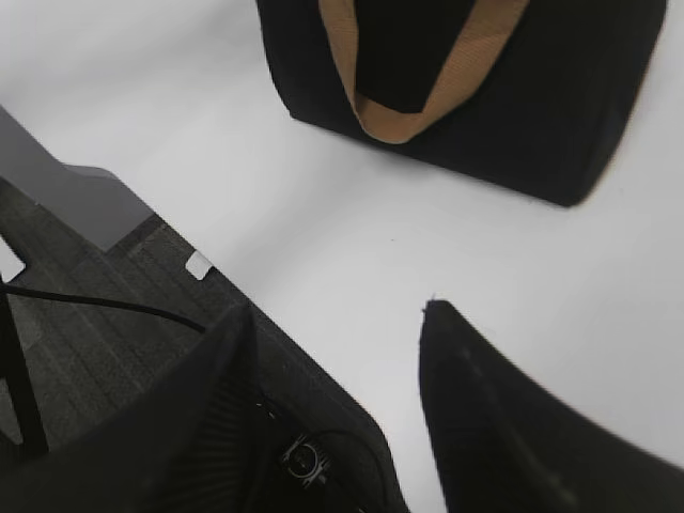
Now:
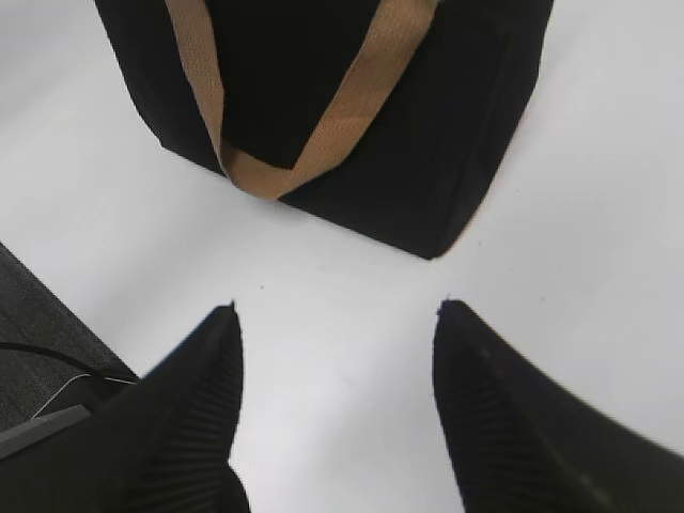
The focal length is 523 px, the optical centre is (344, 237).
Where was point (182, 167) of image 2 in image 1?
[310, 139]
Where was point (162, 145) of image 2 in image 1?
[292, 116]
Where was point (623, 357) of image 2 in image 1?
out of view
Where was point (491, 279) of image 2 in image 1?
[634, 224]
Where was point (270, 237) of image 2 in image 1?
[397, 195]
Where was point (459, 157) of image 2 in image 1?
[611, 56]
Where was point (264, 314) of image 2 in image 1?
[394, 264]
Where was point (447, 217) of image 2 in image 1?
[594, 134]
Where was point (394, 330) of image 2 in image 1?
[532, 276]
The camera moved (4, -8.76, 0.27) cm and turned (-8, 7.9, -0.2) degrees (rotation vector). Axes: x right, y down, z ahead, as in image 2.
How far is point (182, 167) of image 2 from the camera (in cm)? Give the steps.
In image 1: (310, 139)
Lens distortion: small
Without the rotation = (310, 139) rotated by (8, -7.9, 0.2) degrees = (234, 58)
Shift in y = 58 - 167 = -109 px
Pixels from centre = 58 - 237 = -179 px
Depth = (focal length * move down - pixels from centre * move ahead) / shift = (523 * (-8.76) - (-179) * 0.27) / (-109) = (-4581.48 - (-48.33)) / (-109) = -4533.15 / (-109) = 41.6 cm
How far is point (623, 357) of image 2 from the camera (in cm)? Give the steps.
In image 1: out of view, so can't triangulate
Depth ~ 34.1 cm
